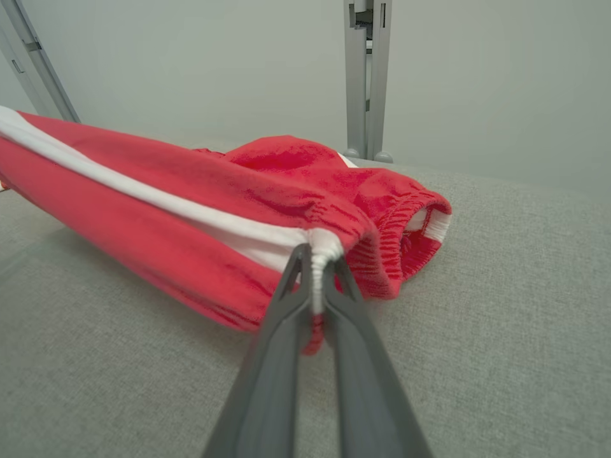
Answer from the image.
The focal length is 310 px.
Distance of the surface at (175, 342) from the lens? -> The surface at (175, 342) sits about 19.6 cm away.
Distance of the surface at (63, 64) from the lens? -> The surface at (63, 64) sits about 92.6 cm away.
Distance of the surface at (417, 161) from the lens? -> The surface at (417, 161) sits about 63.6 cm away.
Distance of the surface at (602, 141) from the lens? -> The surface at (602, 141) sits about 47.6 cm away.
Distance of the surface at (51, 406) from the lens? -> The surface at (51, 406) sits about 17.7 cm away.
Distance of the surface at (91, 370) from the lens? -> The surface at (91, 370) sits about 18.9 cm away.
